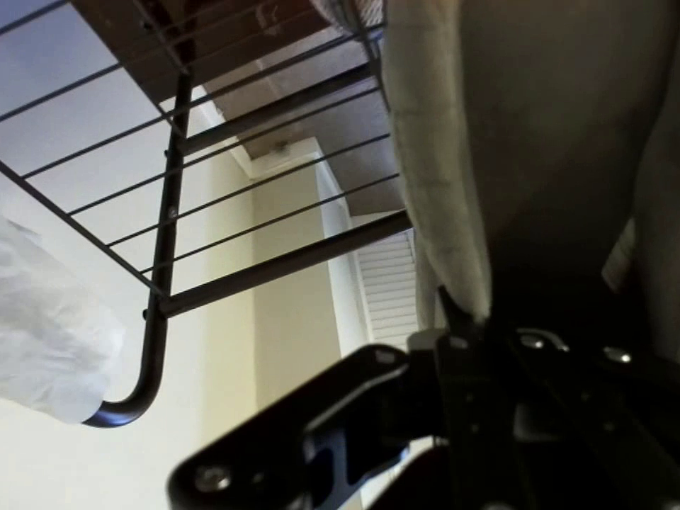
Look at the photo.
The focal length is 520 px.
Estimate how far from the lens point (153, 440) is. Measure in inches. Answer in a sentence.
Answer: The camera sees point (153, 440) at a depth of 32.2in.
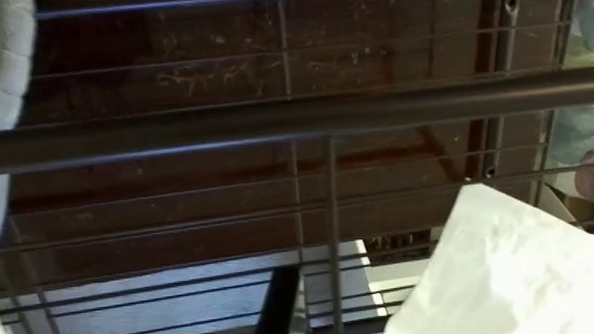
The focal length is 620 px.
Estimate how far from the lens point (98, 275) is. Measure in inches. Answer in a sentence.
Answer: The camera sees point (98, 275) at a depth of 25.2in.
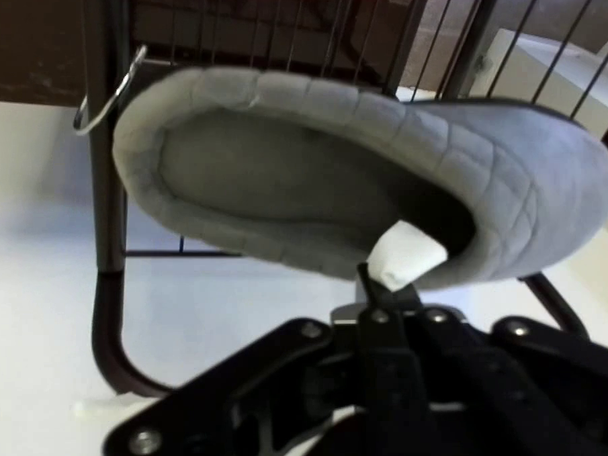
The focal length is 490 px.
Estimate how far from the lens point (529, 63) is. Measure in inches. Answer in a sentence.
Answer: The camera sees point (529, 63) at a depth of 54.0in.
